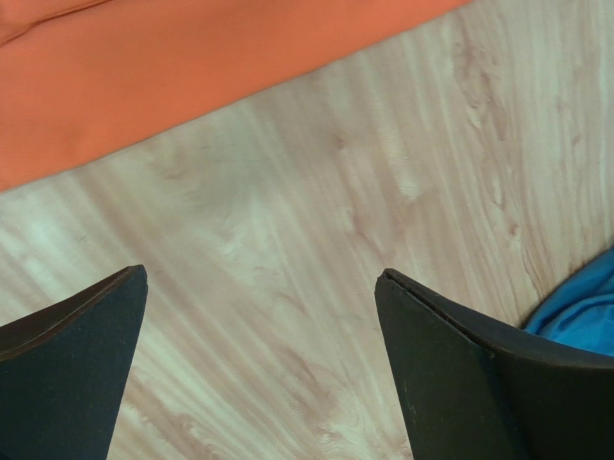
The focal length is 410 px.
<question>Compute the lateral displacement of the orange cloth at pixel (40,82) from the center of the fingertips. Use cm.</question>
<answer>Left 10 cm.</answer>
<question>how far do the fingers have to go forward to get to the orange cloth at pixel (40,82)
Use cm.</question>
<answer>9 cm.</answer>
